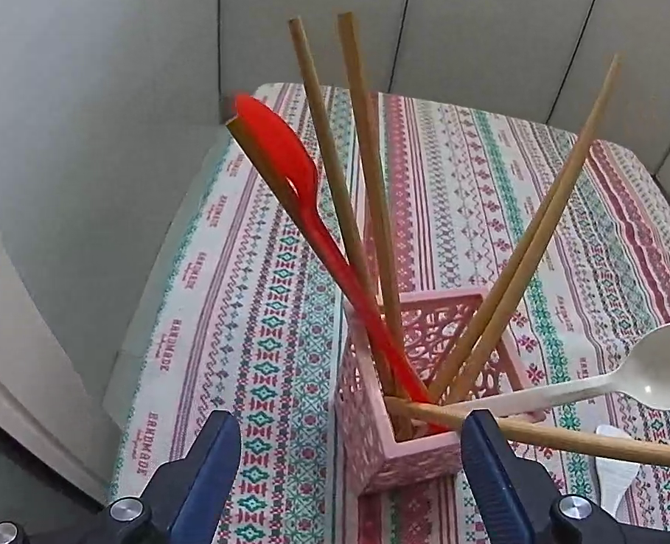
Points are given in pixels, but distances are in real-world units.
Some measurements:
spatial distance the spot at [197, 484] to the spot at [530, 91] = 111 centimetres.
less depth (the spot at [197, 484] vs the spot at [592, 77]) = The spot at [197, 484].
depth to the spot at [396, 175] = 46 centimetres.
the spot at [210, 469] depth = 9 centimetres.
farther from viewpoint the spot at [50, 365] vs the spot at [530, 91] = The spot at [530, 91].
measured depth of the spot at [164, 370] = 28 centimetres.
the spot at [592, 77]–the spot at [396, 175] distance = 79 centimetres.
